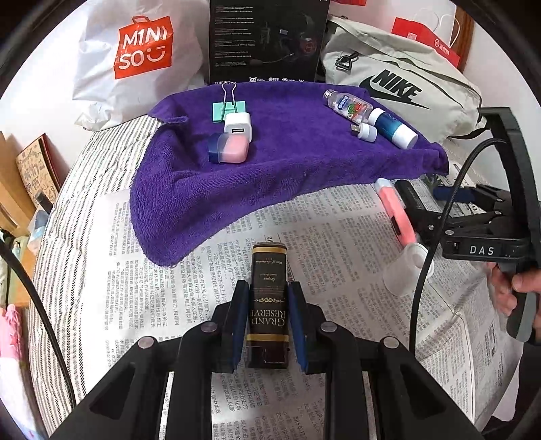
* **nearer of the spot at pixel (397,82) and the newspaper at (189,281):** the newspaper at (189,281)
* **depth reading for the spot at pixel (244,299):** 10 centimeters
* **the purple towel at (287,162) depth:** 14 centimeters
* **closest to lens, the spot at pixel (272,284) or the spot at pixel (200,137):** the spot at pixel (272,284)
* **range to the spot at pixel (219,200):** 13 centimeters
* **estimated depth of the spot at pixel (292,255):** 14 centimeters
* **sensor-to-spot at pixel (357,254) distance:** 15 centimeters
